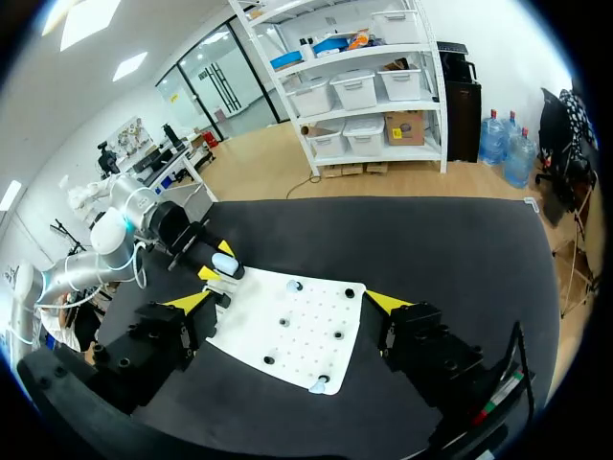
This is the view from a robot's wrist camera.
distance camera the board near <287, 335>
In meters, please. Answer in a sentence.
The distance between the lens and the board near <287, 335> is 0.251 m.
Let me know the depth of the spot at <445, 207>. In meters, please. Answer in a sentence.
From the viewpoint of this photo, the spot at <445, 207> is 0.289 m away.
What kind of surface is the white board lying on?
It is lying on a dark grey or black tabletop.
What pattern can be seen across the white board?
Rows of small dots or holes
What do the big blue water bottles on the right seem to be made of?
They seem to be made of clear, blue-tinted plastic.
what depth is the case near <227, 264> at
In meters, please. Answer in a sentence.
The case near <227, 264> sits 0.322 m from the camera.
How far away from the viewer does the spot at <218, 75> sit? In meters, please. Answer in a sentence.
The distance between the lens and the spot at <218, 75> is 2.949 m.
